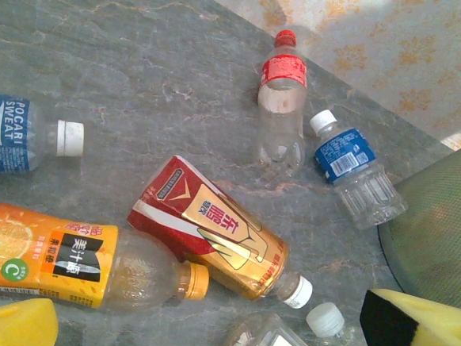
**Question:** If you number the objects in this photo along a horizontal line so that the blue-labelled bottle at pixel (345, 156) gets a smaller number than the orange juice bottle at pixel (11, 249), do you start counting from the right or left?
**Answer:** right

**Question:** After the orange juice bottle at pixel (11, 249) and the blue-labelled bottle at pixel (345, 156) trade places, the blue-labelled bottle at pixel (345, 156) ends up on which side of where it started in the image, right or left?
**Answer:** left

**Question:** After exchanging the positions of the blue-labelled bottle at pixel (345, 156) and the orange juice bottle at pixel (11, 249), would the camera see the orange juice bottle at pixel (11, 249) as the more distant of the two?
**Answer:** yes

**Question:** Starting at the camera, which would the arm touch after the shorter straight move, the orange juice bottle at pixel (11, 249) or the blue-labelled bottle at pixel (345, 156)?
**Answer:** the orange juice bottle

